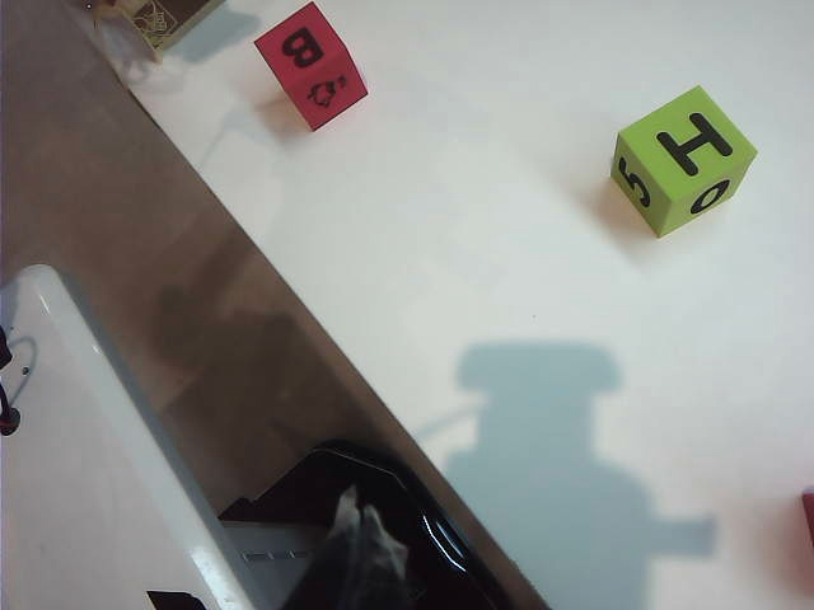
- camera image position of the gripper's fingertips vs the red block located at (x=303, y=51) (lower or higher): Lower
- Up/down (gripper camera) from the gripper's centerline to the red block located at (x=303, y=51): Up
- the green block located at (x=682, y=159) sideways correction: Right: 14.5 centimetres
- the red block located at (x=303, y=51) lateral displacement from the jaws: Left: 7.2 centimetres
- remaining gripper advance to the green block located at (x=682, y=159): 24.2 centimetres
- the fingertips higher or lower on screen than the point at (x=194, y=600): Higher
